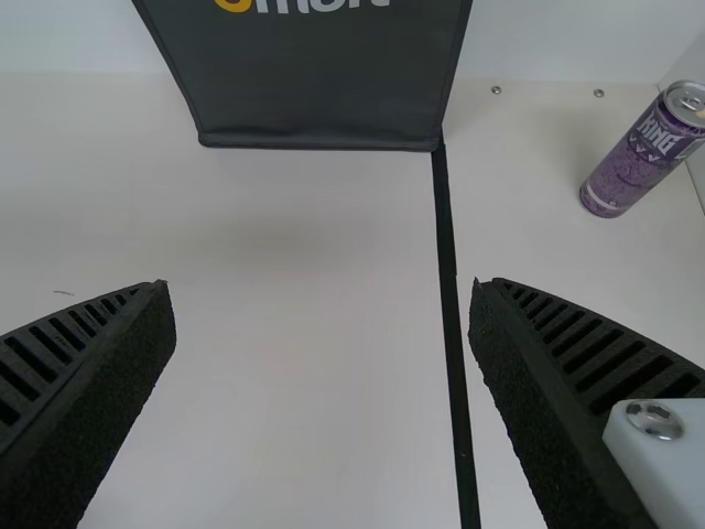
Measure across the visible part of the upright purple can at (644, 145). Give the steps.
True size ≈ 5.6 cm
Endpoints: (628, 132), (673, 170)
Size in pixels = √((673 − 628)² + (170 − 132)²) = 59 px
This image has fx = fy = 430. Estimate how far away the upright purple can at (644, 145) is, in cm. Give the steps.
Depth = focal length × true size ÷ size in pixels = 430 × 5.6 ÷ 59 = 40.8 cm
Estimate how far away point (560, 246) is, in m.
0.486
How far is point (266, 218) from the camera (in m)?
0.497
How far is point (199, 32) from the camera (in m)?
0.395
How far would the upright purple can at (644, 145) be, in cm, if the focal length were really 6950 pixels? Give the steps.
Depth = focal length × true size ÷ size in pixels = 6950 × 5.6 ÷ 59 = 659.7 cm
